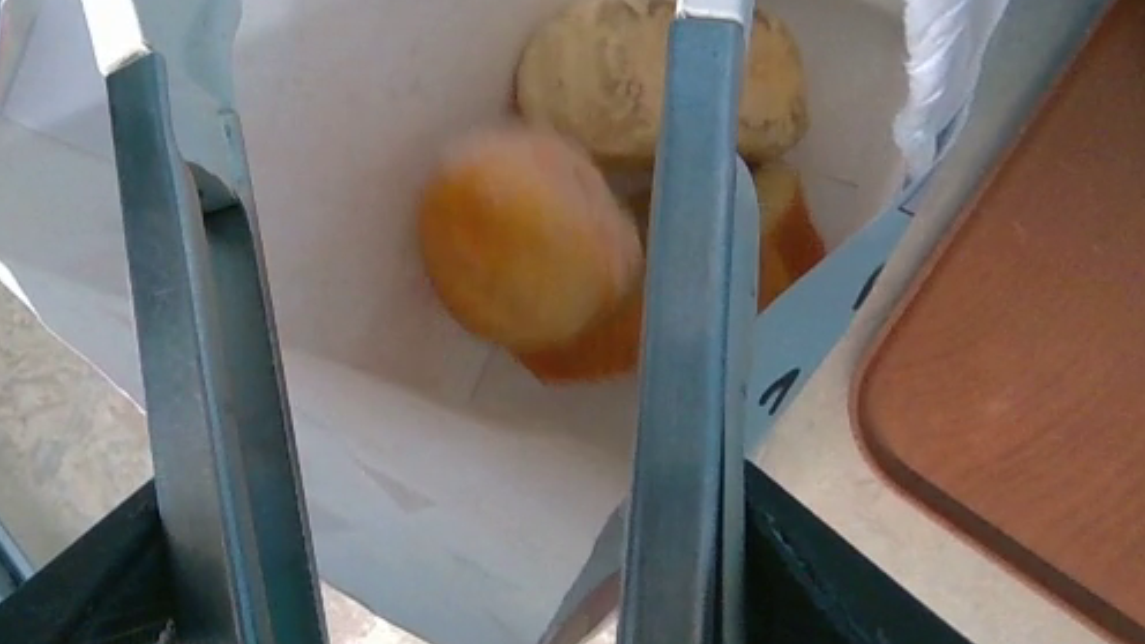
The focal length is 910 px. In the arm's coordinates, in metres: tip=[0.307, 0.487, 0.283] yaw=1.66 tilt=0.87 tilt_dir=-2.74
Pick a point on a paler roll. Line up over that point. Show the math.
Paler roll: at (640, 77)
Going straight down, the gripper lands at: (716, 503)
Error right in the picture ~ -0.001 m
Error up in the picture ~ 0.128 m
Picture right, in the arm's axes = (cos(yaw), sin(yaw)) = (cos(1.66), sin(1.66)) = (-0.089, 0.996)
Picture up, in the arm's axes = (-sin(yaw), cos(yaw)) = (-0.996, -0.089)
Move = error right * picture right + error up * picture up = -0.001 * (-0.089, 0.996) + 0.128 * (-0.996, -0.089) = (-0.127, -0.012) m
New position = tip + move = (0.307, 0.487) + (-0.127, -0.012) = (0.180, 0.475) m
Distance to move = sqrt((-0.127)**2 + (-0.012)**2) = 0.128 m
Lined up to begin with (within 0.02 m)? 0.128 >= 0.02, so no
